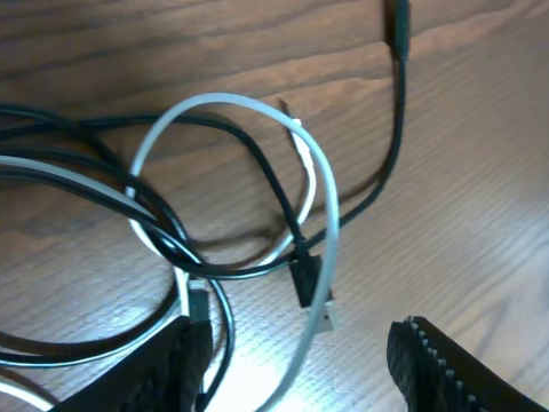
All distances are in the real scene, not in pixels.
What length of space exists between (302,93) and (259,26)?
0.126 ft

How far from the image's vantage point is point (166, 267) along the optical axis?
16.9cm

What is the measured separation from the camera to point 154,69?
166mm

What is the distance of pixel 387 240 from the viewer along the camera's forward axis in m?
0.22

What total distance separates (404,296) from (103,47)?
0.673ft

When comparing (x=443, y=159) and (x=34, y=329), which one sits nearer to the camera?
(x=34, y=329)

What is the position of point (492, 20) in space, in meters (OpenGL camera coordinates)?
(0.157, 0.134, -0.255)

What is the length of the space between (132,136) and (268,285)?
94 mm

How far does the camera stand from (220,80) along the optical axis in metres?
0.18

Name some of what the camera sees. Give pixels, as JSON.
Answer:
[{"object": "white cable", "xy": [331, 198]}, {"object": "black cable", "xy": [396, 140]}]

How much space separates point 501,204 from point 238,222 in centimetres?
20.1

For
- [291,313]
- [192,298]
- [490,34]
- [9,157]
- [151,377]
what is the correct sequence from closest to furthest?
[151,377] → [9,157] → [192,298] → [291,313] → [490,34]

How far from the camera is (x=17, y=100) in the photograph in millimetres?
147

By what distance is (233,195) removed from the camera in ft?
0.59

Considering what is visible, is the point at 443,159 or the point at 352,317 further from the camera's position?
the point at 443,159

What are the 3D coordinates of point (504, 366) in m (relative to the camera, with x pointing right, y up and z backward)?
(0.175, -0.122, -0.267)

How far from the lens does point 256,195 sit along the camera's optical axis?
0.18 metres

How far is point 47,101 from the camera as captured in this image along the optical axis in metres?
0.15
